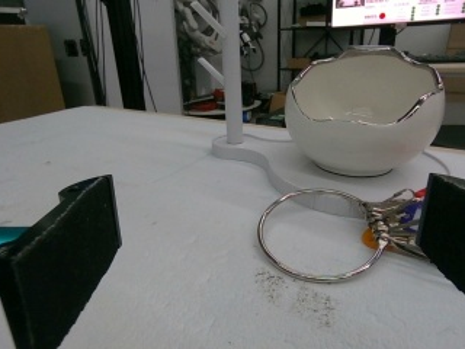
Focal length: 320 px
Guess how far the white egg-shaped bowl at [364, 112] is from the lens. Measure in inches.

12.9 inches

For a two-finger grasp, how wide is the white egg-shaped bowl at [364, 112]? Measure in inches.

5.0 inches

Next, the distance between the upright peg post at [231, 70] and the white egg-shaped bowl at [364, 112]. Measure in inches.

5.9 inches

In this picture, how far from the camera is the upright peg post at [231, 70]? Measure in inches.

13.8 inches

